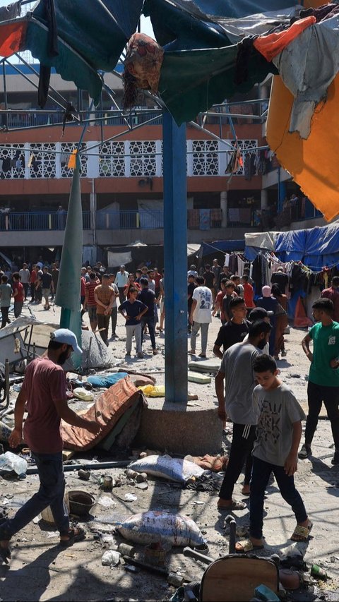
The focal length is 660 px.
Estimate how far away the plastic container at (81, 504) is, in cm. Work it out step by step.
Opposite edges: (81, 490), (81, 518)
Actual span ≈ 22.3 cm
Apparent span = 518 - 490 = 28 px
Distance from the camera = focal length · actual span / apparent span = 660 · 22.3 / 28 = 525.6 cm
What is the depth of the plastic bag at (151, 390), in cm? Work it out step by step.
Opposite edges: (138, 389), (164, 390)
Actual span ≈ 32.5 cm
Apparent span = √((164 - 138)² + (390 - 389)²) = 26 px
Distance from the camera = focal length · actual span / apparent span = 660 · 32.5 / 26 = 825.0 cm
